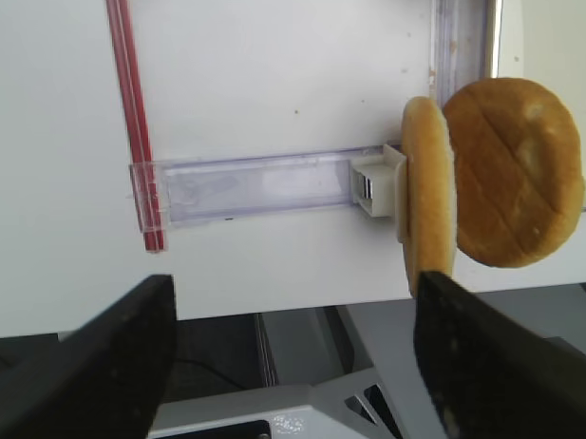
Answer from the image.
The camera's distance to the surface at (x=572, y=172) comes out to 0.178m.
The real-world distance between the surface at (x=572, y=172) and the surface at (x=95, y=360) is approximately 0.176m.
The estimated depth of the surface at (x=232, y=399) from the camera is 0.298m.
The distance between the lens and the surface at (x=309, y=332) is 0.727m.
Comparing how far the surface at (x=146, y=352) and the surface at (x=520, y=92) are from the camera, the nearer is the surface at (x=146, y=352).
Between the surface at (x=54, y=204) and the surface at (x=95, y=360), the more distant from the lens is the surface at (x=54, y=204).
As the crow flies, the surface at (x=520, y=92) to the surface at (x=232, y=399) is 0.237m.
